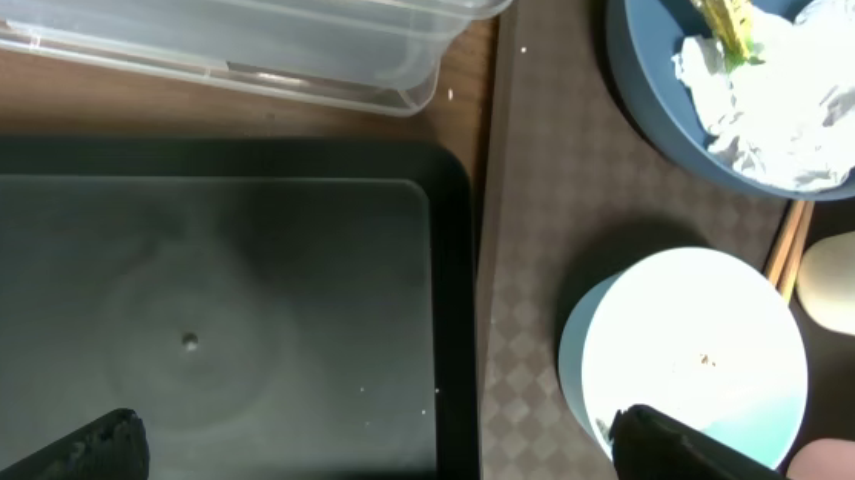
If I wanted my jaws lined up with the bowl located at (682, 342), how far would I slide sideways, in cm?
=> Right 16.4 centimeters.
If you want to line up with the black tray located at (336, 216), is it a left or a right move?
=> Left.
